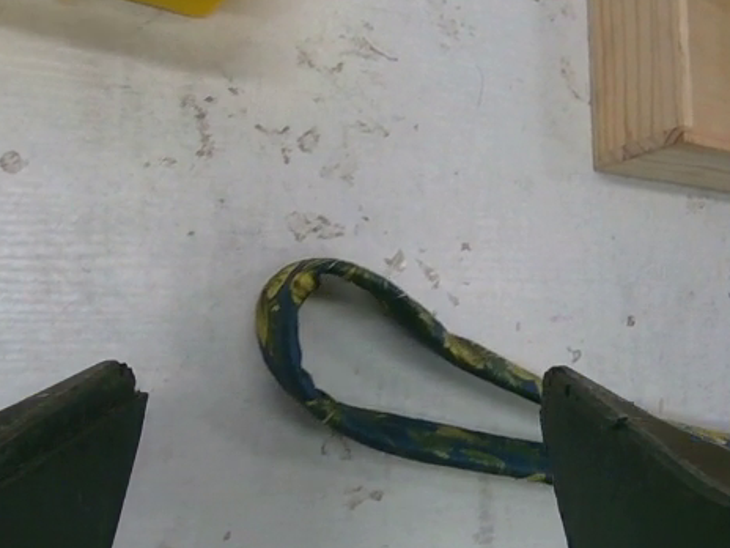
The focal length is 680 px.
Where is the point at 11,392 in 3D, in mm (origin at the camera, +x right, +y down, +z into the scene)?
(-106, 36, 202)

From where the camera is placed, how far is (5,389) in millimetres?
201

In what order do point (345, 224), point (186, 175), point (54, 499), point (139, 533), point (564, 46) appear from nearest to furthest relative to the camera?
point (54, 499) → point (139, 533) → point (186, 175) → point (345, 224) → point (564, 46)

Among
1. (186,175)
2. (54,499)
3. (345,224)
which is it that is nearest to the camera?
(54,499)

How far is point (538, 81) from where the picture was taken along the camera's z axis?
0.305 meters

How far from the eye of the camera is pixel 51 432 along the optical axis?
4.18 inches

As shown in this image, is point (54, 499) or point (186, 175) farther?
point (186, 175)

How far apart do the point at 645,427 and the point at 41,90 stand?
0.201 metres

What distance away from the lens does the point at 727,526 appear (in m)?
0.071

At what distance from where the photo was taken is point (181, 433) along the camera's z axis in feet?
0.727

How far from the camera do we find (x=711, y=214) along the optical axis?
1.132 ft

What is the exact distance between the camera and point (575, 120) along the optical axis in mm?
312

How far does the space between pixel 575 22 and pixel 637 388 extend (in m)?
0.171

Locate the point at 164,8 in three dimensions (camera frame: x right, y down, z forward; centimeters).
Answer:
(-6.8, -9.0, 23.4)

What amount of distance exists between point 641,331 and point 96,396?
0.261 meters

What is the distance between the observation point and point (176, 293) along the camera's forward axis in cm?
22.6

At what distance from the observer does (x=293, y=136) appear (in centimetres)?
25.1

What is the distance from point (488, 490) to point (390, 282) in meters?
0.094

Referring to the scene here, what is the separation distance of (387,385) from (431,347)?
22mm

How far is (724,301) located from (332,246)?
0.702 ft

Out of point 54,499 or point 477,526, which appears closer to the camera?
point 54,499

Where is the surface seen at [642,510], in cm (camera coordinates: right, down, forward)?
(3.9, 3.3, 9.3)

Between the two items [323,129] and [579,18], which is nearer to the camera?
[323,129]
